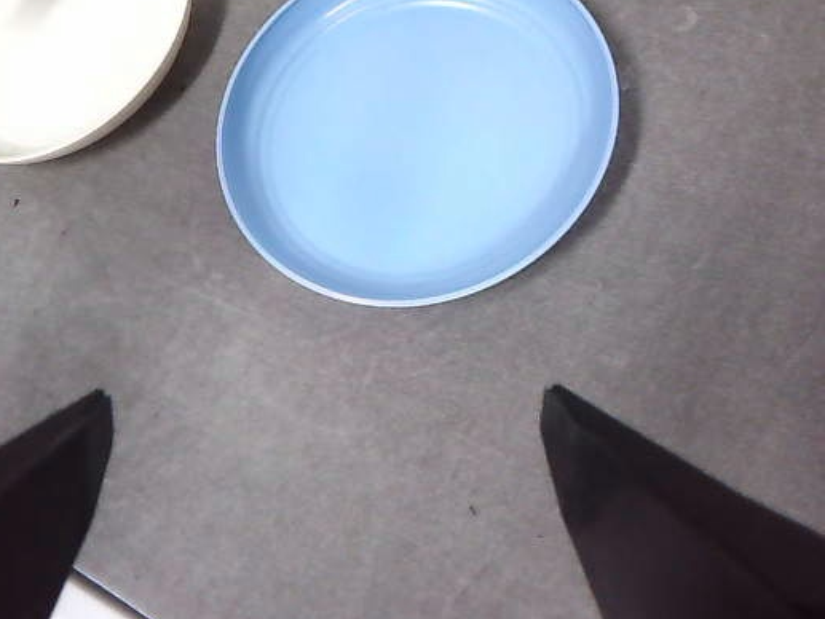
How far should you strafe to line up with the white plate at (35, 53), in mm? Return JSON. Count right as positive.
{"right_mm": -188}

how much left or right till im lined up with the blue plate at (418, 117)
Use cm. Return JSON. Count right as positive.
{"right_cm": 4.8}

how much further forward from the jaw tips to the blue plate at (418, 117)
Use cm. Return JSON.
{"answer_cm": 27.2}

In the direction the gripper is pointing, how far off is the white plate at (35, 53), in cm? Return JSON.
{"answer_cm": 37.5}

